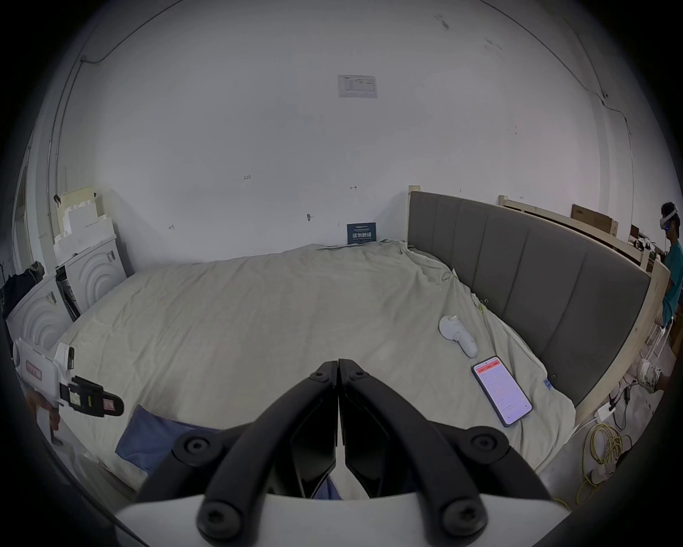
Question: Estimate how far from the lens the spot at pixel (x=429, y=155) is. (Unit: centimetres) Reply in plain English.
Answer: In camera coordinates, the spot at pixel (x=429, y=155) has a depth of 103.3cm.

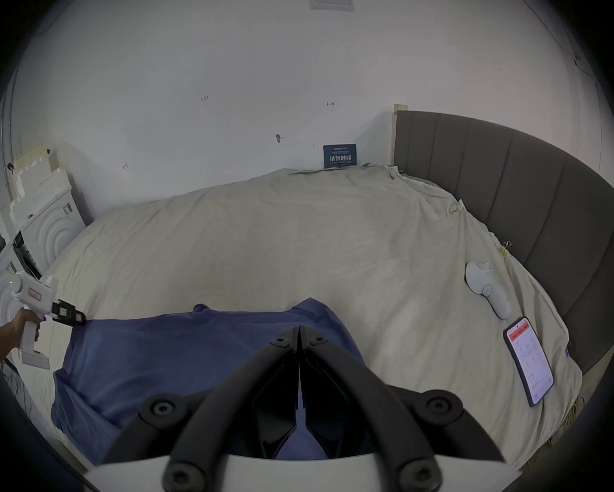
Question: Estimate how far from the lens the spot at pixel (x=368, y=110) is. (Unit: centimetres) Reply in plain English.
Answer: In camera coordinates, the spot at pixel (x=368, y=110) has a depth of 79.8cm.

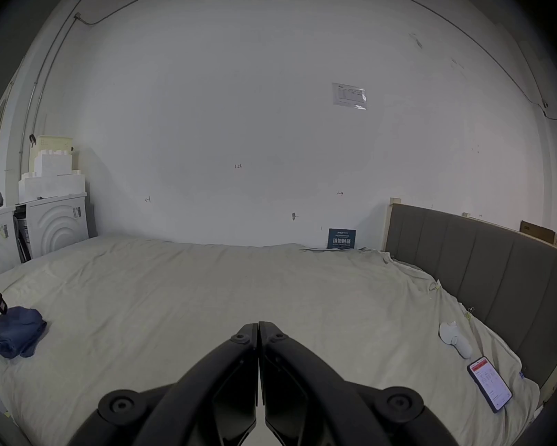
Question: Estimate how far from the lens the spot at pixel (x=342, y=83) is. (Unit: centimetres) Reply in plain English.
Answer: In camera coordinates, the spot at pixel (x=342, y=83) has a depth of 101.1cm.

